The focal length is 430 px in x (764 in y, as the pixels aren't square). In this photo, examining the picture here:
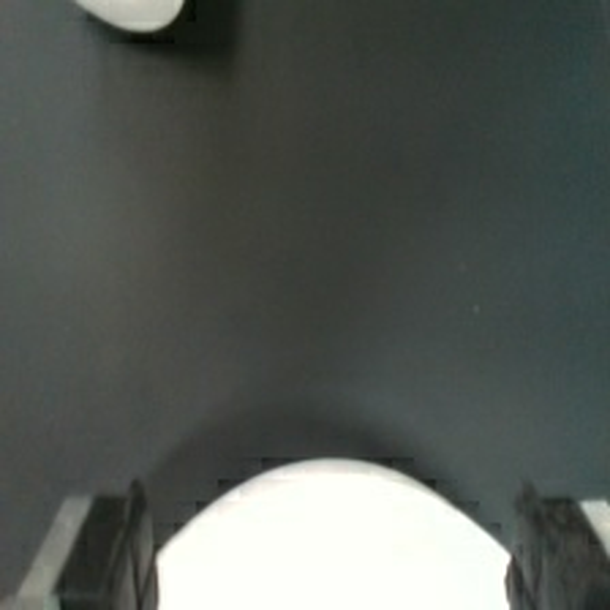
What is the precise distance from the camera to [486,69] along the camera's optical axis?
0.497 feet

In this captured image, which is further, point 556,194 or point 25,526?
point 556,194

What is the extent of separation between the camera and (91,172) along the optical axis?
0.130 m

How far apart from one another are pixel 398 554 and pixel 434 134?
8.0 cm

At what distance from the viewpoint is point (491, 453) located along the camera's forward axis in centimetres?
14.8

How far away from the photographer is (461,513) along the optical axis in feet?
0.478

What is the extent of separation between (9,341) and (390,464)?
4.64 inches

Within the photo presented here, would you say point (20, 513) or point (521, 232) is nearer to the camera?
point (20, 513)

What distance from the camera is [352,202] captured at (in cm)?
14.3

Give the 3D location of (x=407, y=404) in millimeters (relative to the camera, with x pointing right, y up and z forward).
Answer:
(33, -20, 143)

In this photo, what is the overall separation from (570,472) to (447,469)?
4.6cm

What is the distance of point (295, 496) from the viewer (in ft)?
0.428

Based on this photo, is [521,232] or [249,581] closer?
[249,581]

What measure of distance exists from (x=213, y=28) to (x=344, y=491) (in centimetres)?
9.2

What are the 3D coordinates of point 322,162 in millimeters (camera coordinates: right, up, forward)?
(4, 26, 142)

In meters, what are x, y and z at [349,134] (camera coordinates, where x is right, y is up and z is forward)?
(0.014, 0.031, 0.143)

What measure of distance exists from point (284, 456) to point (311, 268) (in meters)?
0.035

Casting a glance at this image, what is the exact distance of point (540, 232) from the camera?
0.502 ft

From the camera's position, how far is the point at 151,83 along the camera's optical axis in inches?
5.27

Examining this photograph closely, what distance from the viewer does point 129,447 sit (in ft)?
0.425

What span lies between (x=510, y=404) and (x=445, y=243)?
0.128 ft
